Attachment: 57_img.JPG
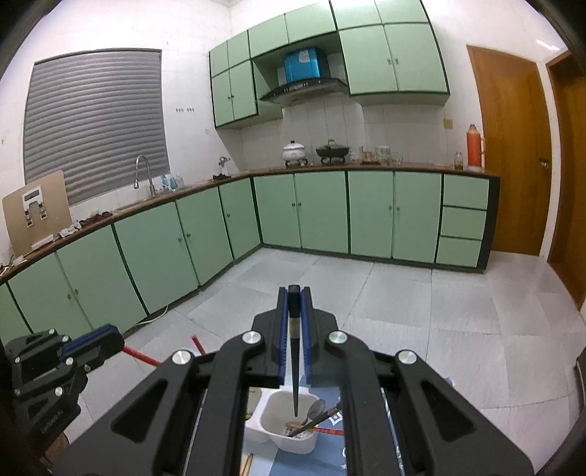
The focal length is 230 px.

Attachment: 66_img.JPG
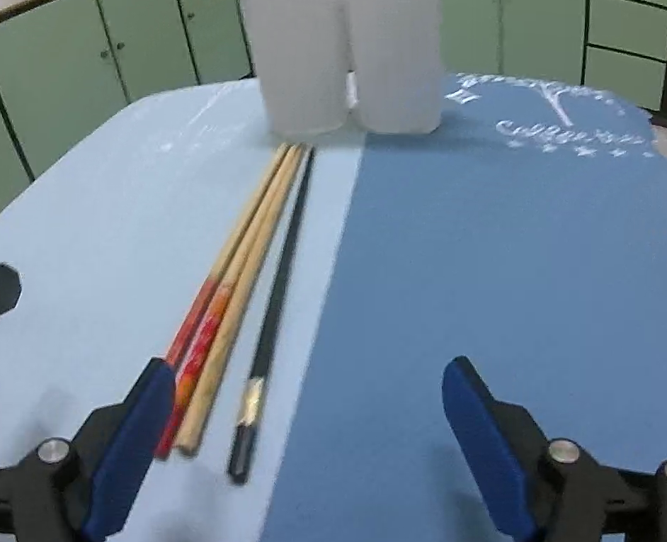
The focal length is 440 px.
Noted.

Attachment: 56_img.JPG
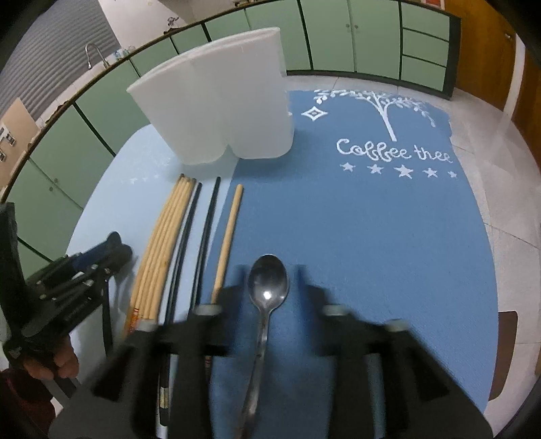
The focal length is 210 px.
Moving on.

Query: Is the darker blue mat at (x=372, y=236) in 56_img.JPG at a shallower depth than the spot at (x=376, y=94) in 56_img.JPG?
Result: yes
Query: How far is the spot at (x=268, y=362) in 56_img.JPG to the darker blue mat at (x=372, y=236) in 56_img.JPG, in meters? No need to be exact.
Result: 0.1 metres
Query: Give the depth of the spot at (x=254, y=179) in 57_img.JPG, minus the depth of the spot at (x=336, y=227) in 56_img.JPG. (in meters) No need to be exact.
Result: 1.9 metres
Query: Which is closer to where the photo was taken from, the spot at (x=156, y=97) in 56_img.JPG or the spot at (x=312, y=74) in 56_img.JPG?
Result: the spot at (x=156, y=97) in 56_img.JPG
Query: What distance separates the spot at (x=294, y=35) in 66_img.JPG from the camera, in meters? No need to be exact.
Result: 0.3 metres
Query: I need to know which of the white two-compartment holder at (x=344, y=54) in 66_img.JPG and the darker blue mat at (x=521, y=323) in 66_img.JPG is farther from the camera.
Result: the white two-compartment holder
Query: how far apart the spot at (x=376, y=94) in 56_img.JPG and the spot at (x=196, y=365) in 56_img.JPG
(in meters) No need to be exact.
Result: 0.3 metres
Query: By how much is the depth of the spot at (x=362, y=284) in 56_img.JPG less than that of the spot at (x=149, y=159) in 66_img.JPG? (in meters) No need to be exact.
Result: 0.2 metres
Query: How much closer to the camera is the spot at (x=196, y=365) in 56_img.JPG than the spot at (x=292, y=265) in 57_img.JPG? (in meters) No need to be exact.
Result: 1.9 metres
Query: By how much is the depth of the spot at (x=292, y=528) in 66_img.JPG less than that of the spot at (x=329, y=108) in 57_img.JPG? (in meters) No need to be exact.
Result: 1.8 metres
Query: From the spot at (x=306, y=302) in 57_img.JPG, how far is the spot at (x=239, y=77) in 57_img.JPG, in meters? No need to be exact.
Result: 2.5 metres
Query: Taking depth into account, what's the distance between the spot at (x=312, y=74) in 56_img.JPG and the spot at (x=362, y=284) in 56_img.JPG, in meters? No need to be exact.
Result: 1.9 metres
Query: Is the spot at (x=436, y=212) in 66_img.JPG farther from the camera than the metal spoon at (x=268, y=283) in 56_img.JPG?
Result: yes
